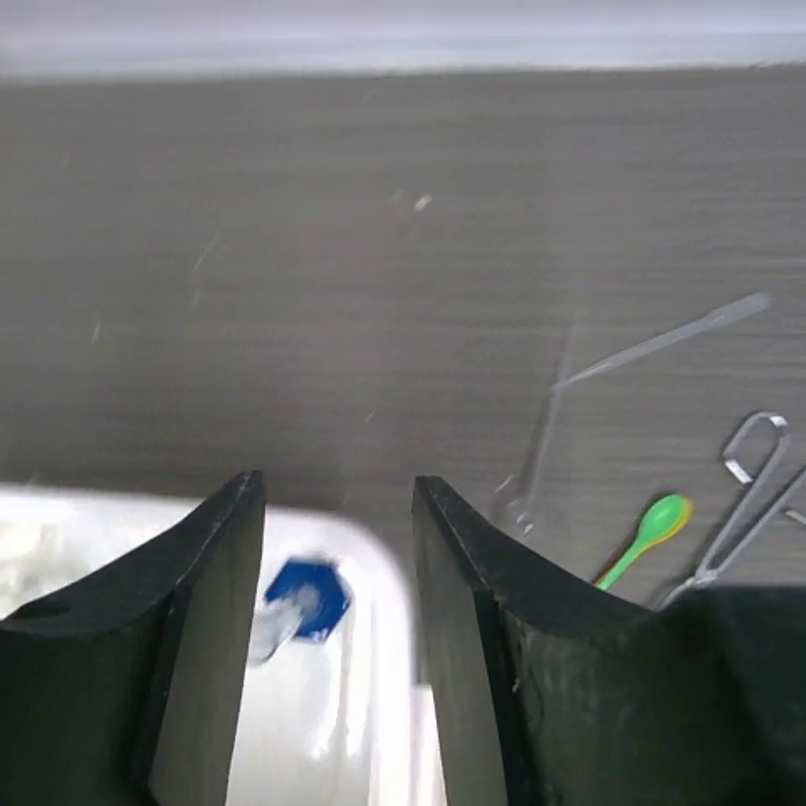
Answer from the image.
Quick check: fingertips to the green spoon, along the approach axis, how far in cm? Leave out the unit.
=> 13.7
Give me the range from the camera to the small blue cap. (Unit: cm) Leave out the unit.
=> 44.9
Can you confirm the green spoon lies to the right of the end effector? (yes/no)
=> yes
